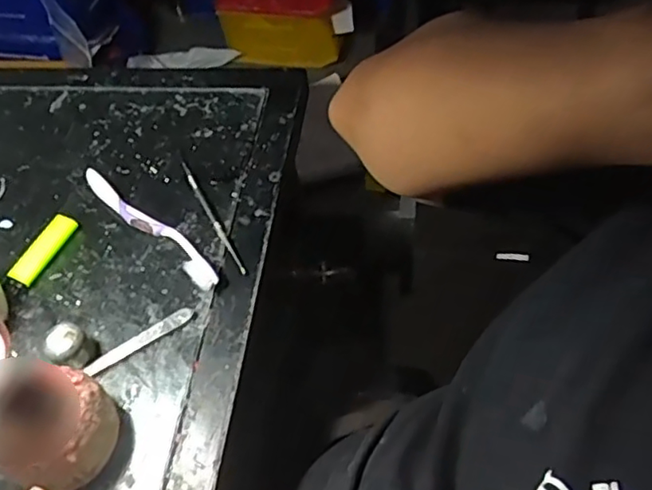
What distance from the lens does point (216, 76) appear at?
2.062 ft

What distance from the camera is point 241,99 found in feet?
1.971

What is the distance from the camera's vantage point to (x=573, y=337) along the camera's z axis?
29.2 centimetres

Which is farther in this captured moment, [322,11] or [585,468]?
[322,11]

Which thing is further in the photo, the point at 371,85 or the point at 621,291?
the point at 371,85

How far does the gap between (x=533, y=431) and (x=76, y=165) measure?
1.523ft

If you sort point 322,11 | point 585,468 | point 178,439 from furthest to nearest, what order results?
1. point 322,11
2. point 178,439
3. point 585,468

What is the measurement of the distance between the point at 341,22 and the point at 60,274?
525mm

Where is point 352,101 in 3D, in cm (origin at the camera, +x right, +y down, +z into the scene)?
(1.7, -9.0, 37.9)

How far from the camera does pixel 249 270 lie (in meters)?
0.487

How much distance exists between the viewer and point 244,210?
523 millimetres

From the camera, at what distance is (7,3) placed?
2.390 feet

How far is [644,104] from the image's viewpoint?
0.642ft

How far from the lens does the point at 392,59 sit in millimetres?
360

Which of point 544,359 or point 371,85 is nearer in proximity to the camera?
point 544,359

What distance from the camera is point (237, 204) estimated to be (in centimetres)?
52.9

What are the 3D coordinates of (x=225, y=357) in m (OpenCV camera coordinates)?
(-0.075, 0.083, 0.446)

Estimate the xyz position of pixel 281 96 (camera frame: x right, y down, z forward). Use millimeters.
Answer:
(-44, -148, 599)

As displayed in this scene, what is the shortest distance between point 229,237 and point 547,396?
295 millimetres

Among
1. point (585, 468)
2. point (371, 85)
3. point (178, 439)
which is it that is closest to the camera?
point (585, 468)

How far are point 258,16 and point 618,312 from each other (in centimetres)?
68.4

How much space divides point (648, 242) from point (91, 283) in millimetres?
404

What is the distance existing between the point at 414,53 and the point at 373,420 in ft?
0.973
